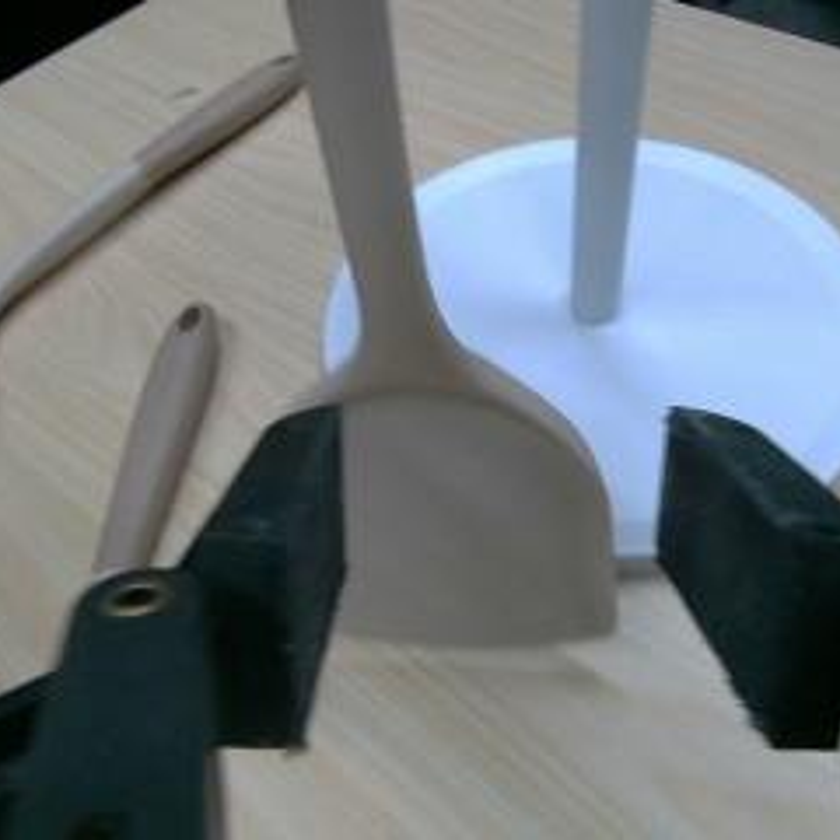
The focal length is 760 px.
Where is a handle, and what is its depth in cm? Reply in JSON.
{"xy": [180, 376], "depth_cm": 28.6}
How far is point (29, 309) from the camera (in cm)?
33.7
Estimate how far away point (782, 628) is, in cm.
7.1
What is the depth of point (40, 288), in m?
0.344
